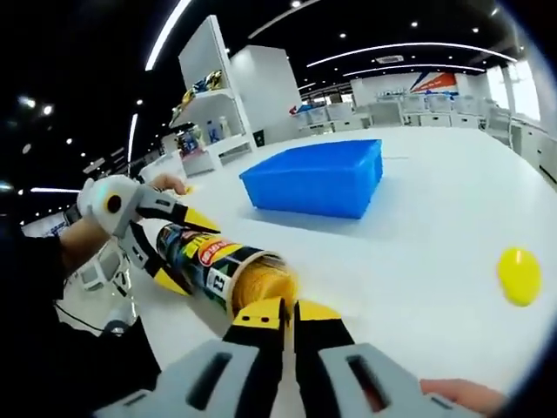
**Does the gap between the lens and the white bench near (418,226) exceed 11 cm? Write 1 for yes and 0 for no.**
1

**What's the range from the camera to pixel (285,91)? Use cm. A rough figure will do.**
293

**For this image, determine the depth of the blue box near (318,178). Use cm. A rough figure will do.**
23

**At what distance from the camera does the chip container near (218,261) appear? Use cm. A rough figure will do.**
13

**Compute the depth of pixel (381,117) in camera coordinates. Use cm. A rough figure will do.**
186

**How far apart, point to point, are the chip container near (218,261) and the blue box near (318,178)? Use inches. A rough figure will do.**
6

